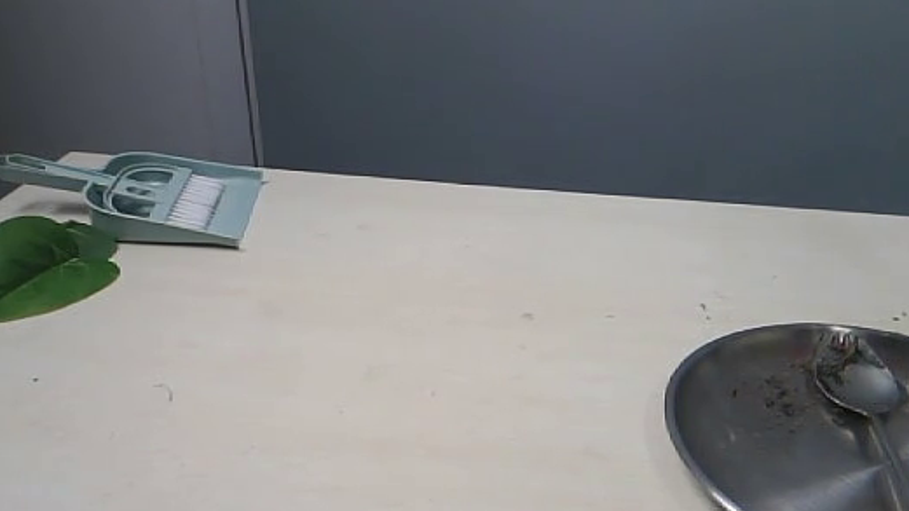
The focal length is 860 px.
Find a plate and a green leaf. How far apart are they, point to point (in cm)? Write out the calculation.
Plate: at (785, 459), depth ≈ 40.4 cm
Green leaf: at (95, 245), depth ≈ 58.5 cm
Offset in the image plane ≈ 41.0 cm
Depth offset = 58.5 - 40.4 = 18.1 cm
Total distance = sqrt(offset in the image plane^2 + depth offset^2) = sqrt(41.0^2 + 18.1^2) = 44.8 cm
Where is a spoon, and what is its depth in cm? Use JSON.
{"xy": [855, 379], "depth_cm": 44.4}
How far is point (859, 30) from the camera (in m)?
0.816
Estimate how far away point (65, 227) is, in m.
0.579
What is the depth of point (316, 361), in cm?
47.8
